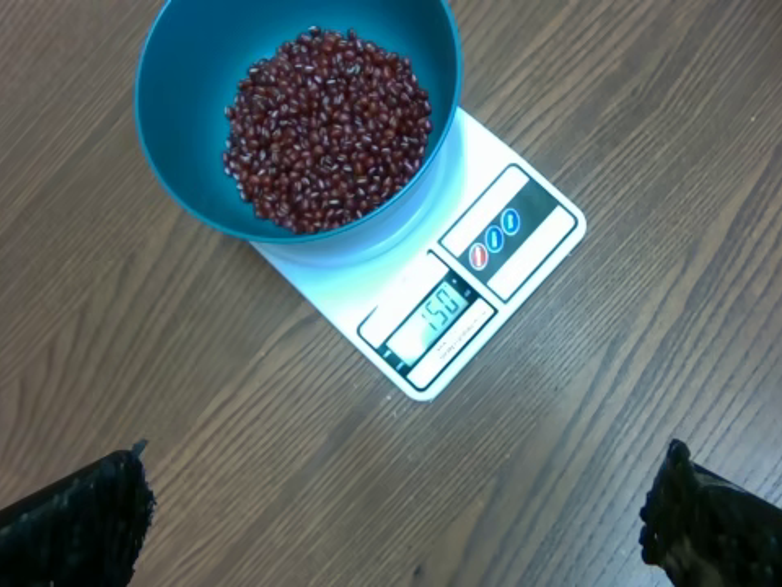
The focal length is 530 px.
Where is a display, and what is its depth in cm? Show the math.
Location: (443, 307)
Endpoints: (398, 354), (457, 291)
Span in pixels = sqrt((457 - 398)^2 + (354 - 291)^2) = 86 px
Actual span: about 5.2 cm
Depth = focal length * actual span / span in pixels = 530 * 5.2 / 86 = 32.0 cm
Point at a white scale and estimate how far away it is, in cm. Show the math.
Location: (417, 282)
Endpoints: (338, 328), (509, 146)
Span in pixels = sqrt((509 - 338)^2 + (328 - 146)^2) = 250 px
Actual span: about 15.3 cm
Depth = focal length * actual span / span in pixels = 530 * 15.3 / 250 = 32.4 cm
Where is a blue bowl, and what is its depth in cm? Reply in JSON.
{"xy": [212, 35], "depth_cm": 30.1}
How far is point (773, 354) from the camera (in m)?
0.308
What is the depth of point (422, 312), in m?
0.321
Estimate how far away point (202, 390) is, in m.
0.350
